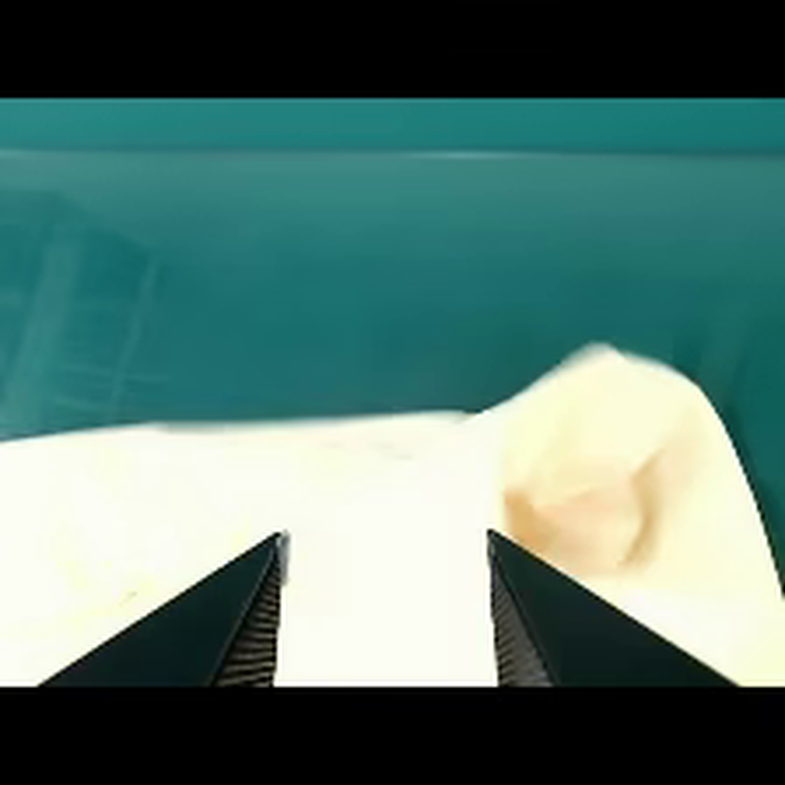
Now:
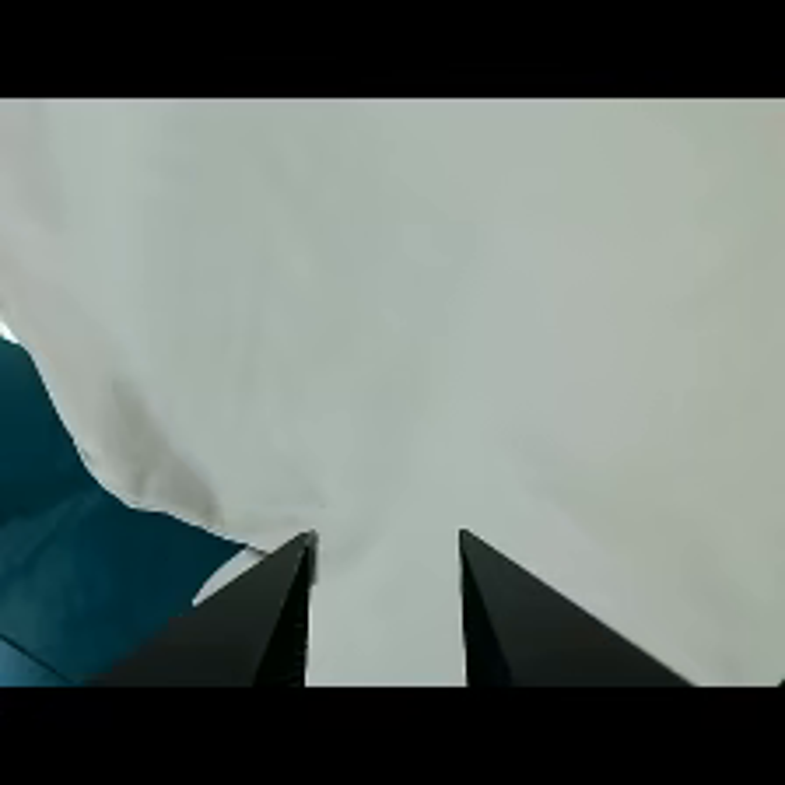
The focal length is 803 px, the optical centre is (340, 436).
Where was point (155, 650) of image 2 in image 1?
on the gripper
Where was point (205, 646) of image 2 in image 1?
on the gripper
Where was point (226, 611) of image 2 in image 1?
on the gripper
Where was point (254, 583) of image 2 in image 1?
on the gripper
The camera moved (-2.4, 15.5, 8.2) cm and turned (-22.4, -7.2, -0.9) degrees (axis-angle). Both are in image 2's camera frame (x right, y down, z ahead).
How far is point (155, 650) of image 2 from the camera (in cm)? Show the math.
In image 1: it moves with the camera, so can't triangulate
Depth ~ 11.4 cm
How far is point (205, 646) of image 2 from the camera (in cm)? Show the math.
In image 1: it moves with the camera, so can't triangulate
Depth ~ 11.5 cm
